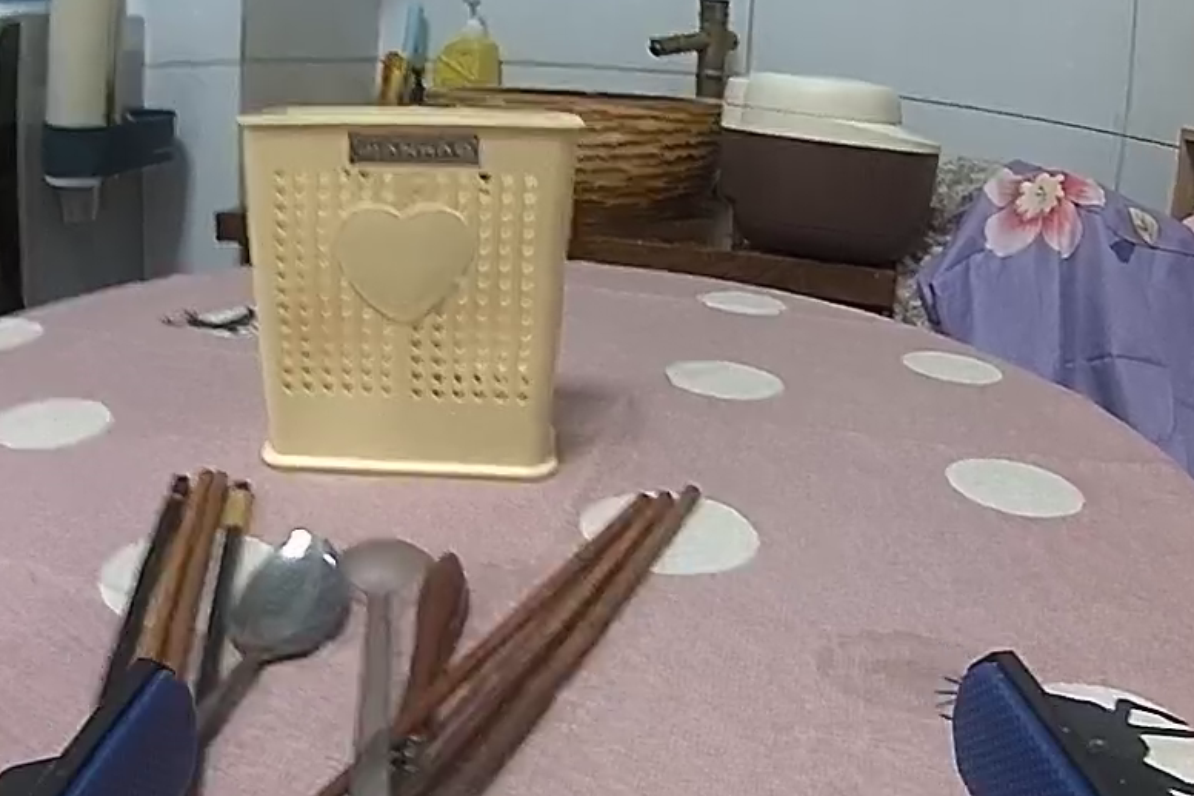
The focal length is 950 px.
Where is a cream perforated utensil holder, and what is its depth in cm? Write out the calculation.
Location: (411, 236)
Opposite edges: (254, 285), (560, 296)
Apparent span = sqrt((560 - 254)^2 + (296 - 285)^2) = 306 px
Actual span ≈ 13.0 cm
Distance = focal length * actual span / apparent span = 950 * 13.0 / 306 = 40.4 cm
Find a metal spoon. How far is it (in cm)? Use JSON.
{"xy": [291, 605], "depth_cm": 29.1}
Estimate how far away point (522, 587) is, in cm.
33.2
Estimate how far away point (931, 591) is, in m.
0.338
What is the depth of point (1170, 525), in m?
0.389
